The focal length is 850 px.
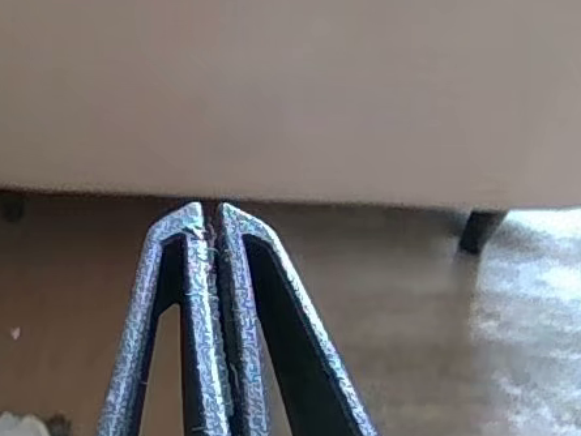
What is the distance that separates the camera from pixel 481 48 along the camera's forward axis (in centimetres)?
94.4

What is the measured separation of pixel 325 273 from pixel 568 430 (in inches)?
13.77

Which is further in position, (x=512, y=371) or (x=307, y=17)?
(x=512, y=371)

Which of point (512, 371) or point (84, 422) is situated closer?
point (84, 422)

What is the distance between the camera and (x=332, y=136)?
1000mm

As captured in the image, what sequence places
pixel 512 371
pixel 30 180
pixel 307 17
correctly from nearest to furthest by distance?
1. pixel 307 17
2. pixel 30 180
3. pixel 512 371

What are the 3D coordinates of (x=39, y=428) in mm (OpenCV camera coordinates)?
(-280, 236, 910)

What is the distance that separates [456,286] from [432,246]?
0.08m

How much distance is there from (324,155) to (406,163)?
0.321 ft

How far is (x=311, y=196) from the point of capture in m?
1.06

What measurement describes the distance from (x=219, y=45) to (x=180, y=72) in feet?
0.17

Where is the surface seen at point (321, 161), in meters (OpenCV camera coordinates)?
(0.031, -0.064, 1.024)

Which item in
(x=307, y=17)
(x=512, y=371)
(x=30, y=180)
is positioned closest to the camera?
(x=307, y=17)

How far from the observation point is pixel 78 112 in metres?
0.93

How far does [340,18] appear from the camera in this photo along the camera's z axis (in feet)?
2.93

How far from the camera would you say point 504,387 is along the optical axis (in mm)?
1099

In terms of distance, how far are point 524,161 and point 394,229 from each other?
0.817ft

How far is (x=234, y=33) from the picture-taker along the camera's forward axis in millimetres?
888

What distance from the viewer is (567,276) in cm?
126.1

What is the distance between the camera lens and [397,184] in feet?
3.50

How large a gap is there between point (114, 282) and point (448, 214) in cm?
50.6

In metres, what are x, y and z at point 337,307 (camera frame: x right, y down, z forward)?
(0.056, 0.118, 1.135)
